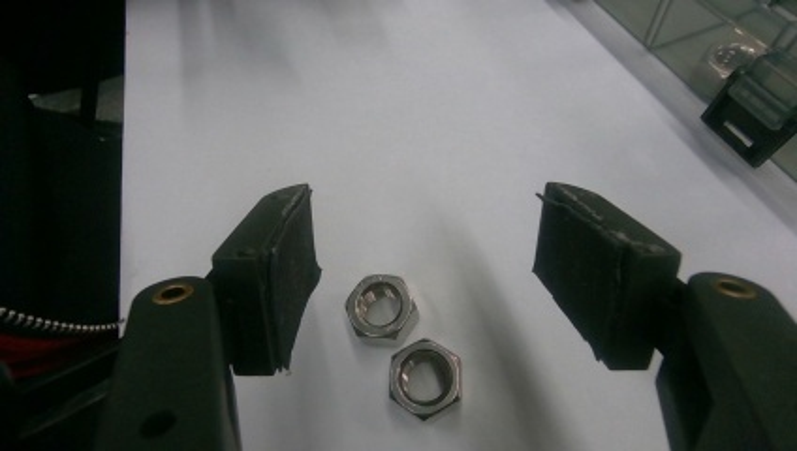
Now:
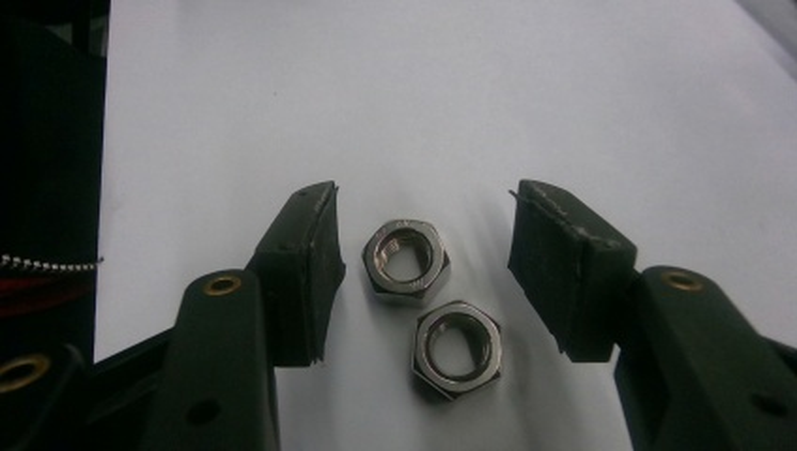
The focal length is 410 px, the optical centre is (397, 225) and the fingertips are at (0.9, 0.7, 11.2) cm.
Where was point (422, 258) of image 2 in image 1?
[395, 306]
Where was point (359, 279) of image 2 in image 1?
[344, 326]
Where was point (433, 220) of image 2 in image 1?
[406, 274]
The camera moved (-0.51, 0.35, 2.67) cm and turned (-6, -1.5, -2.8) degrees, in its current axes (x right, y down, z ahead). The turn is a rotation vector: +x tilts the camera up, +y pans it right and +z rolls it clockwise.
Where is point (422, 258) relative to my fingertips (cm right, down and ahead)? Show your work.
Same point in image 1: (395, 306)
Lens distortion: small
Corrected for the turn = (395, 306) rotated by (6, 1.5, 2.8) degrees = (403, 262)
Shift in x = 403 - 422 = -19 px
Pixels from centre = 403 - 397 = 6 px
Depth = (focal length × move right - pixels from centre × move ahead) / shift = (410 × (-0.51) - 6 × 2.67) / (-19) = (-209.1 - 16.02) / (-19) = -225.12 / (-19) = 11.8 cm
Right of the camera = (x - centre x) × depth / focal length = (422 - 397) × 11.8 / 410 = 0.7 cm
Down from the camera = (y - centre y) × depth / focal length = (258 - 225) × 11.8 / 410 = 0.9 cm
Offset = (right, down, depth) - fingertips = (0.7, 0.9, 11.8) - (0.9, 0.7, 11.2) = (-0.2, 0.2, 0.6) cm
Between the fingers? yes
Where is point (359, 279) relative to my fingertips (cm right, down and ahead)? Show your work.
Same point in image 1: (344, 326)
Lens distortion: small
Corrected for the turn = (344, 326) rotated by (6, 1.5, 2.8) degrees = (352, 279)
Shift in x = 352 - 359 = -7 px, too small to triangulate
Depth ≈ 11.8 cm
Right of the camera = (x - centre x) × depth / focal length = (359 - 397) × 11.8 / 410 = -1.1 cm
Down from the camera = (y - centre y) × depth / focal length = (279 - 225) × 11.8 / 410 = 1.6 cm
Offset = (right, down, depth) - fingertips = (-1.1, 1.6, 11.8) - (0.9, 0.7, 11.2) = (-2.0, 0.9, 0.6) cm
Between the fingers? maybe
